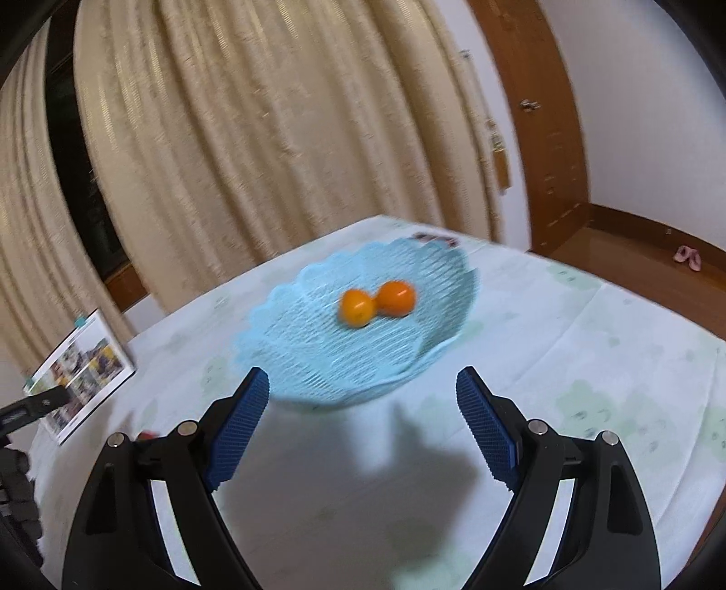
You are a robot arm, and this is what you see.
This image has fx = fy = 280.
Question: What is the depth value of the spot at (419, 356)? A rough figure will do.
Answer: approximately 23 cm

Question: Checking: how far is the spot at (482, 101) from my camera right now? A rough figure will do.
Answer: approximately 92 cm

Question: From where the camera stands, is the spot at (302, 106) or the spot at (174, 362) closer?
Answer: the spot at (174, 362)

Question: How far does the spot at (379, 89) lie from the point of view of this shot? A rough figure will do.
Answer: approximately 67 cm

